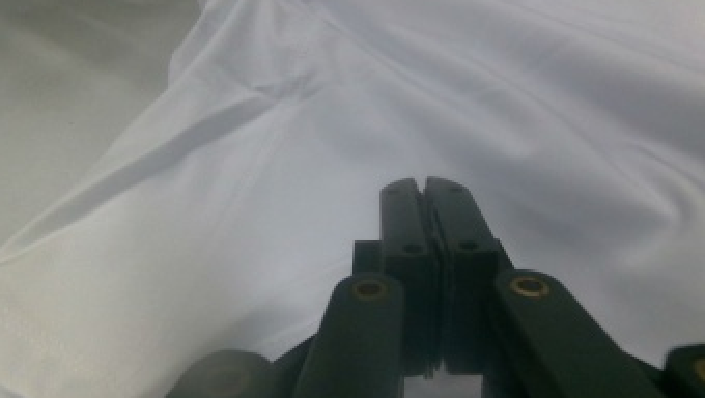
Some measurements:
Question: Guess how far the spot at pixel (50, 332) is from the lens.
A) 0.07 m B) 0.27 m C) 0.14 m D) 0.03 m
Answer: C

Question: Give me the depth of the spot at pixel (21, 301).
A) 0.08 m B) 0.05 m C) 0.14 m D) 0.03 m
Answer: C

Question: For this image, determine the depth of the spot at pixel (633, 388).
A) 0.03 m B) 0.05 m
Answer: B

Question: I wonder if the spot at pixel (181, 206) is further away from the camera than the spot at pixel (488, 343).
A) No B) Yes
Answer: B

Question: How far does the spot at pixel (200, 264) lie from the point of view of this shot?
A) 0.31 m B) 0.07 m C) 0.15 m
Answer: C

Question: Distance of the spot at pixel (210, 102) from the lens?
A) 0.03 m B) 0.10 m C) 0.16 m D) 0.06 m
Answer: C

